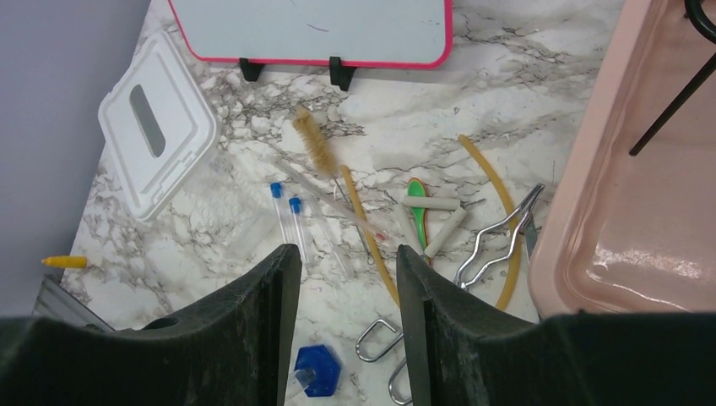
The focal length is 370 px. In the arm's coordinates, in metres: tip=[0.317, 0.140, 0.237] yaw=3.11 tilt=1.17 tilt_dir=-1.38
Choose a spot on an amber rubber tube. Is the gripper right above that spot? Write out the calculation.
Amber rubber tube: pixel (513, 270)
Spot straight below the gripper: (465, 275)
Gap right in the image ~ 0.042 m
Gap up in the image ~ 0.003 m
Image right, in the arm's axes = (cos(yaw), sin(yaw)) = (cos(3.11), sin(3.11)) = (-1.000, 0.032)
Image up, in the arm's axes = (-sin(yaw), cos(yaw)) = (-0.032, -1.000)
Move = gap right * image right + gap up * image up = 0.042 * (-1.000, 0.032) + 0.003 * (-0.032, -1.000) = (-0.042, -0.002) m
Goal = tip + move = (0.317, 0.140) + (-0.042, -0.002) = (0.275, 0.138) m
Distance to move = sqrt((-0.042)**2 + (-0.002)**2) = 0.042 m
Lined up (within 0.02 m)? 0.042 >= 0.02, so no
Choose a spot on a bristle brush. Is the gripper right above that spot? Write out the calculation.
Bristle brush: pixel (322, 156)
Spot straight below the gripper: (465, 275)
Gap right in the image ~ -0.145 m
Gap up in the image ~ 0.137 m
Image right, in the arm's axes = (cos(yaw), sin(yaw)) = (cos(3.11), sin(3.11)) = (-1.000, 0.032)
Image up, in the arm's axes = (-sin(yaw), cos(yaw)) = (-0.032, -1.000)
Move = gap right * image right + gap up * image up = -0.145 * (-1.000, 0.032) + 0.137 * (-0.032, -1.000) = (0.141, -0.142) m
Goal = tip + move = (0.317, 0.140) + (0.141, -0.142) = (0.458, -0.002) m
Distance to move = sqrt(0.141**2 + (-0.142)**2) = 0.200 m
Lined up (within 0.02 m)? 0.200 >= 0.02, so no
